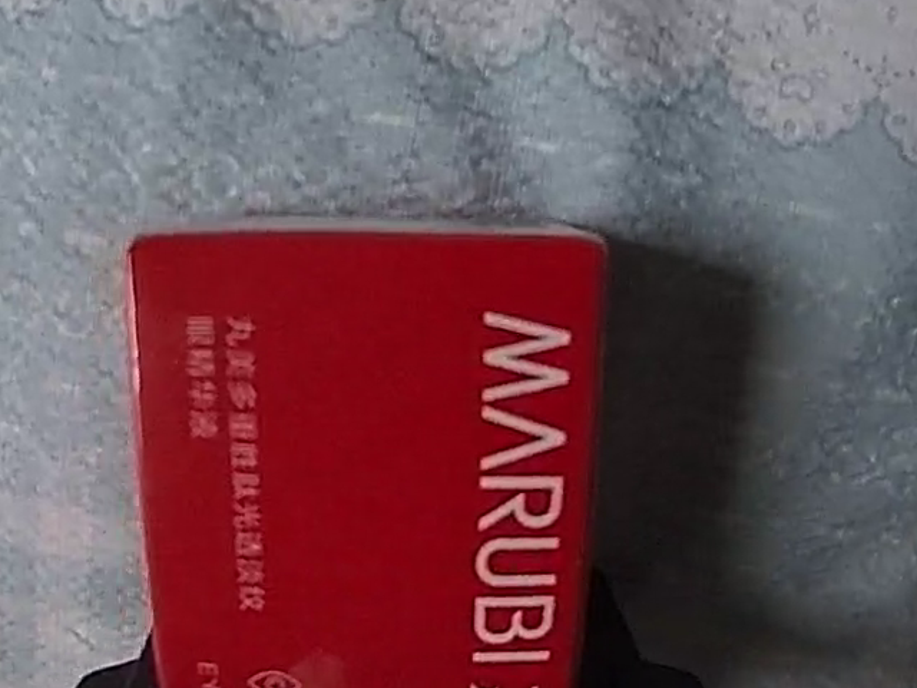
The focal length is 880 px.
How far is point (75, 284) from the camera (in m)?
0.102
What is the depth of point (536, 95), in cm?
9.0
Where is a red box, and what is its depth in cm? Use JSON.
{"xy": [360, 412], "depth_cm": 7.4}
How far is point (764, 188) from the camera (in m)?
0.088
